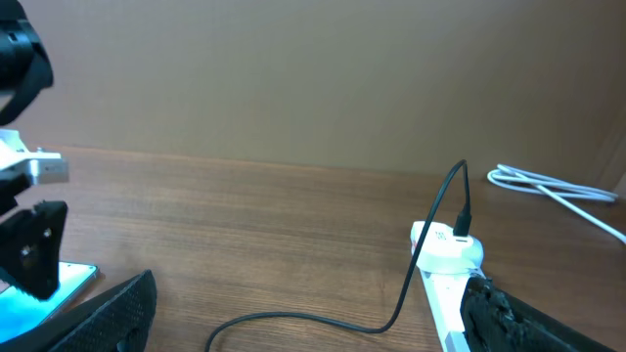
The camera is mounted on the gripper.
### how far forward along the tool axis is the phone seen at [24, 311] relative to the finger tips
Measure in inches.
about 5.4 inches

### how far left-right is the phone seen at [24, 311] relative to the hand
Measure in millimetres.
262 millimetres to the left

